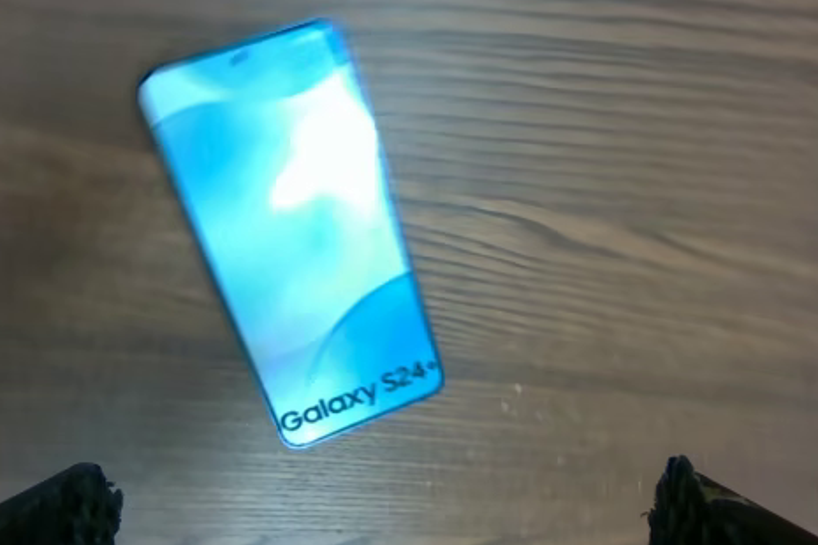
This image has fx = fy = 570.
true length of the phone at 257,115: 154 mm
